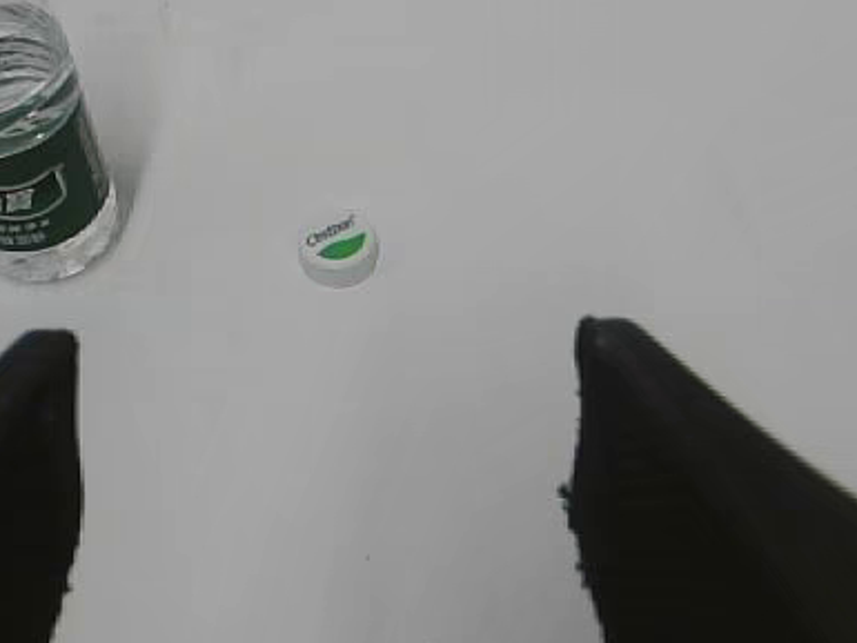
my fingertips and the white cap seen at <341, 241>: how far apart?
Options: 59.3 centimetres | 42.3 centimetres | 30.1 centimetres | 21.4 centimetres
30.1 centimetres

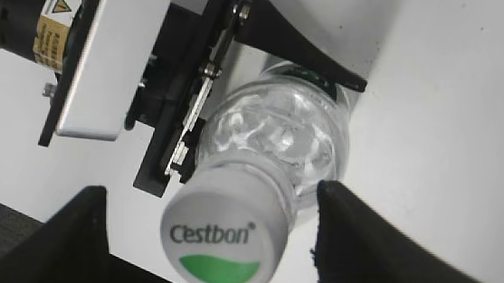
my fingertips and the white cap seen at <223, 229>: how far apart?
1.5 centimetres

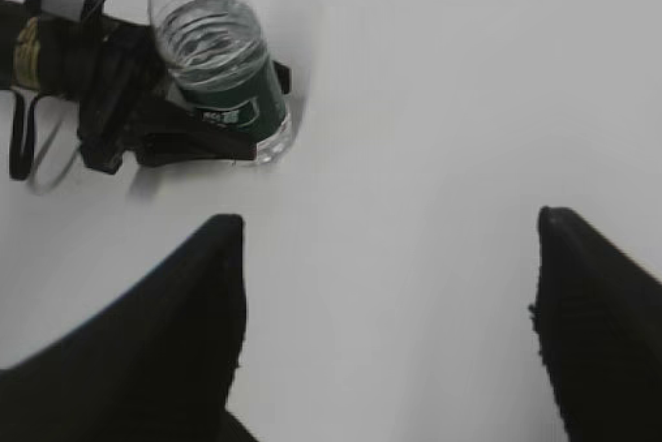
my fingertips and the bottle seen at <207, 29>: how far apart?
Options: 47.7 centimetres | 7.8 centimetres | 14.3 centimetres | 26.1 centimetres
26.1 centimetres

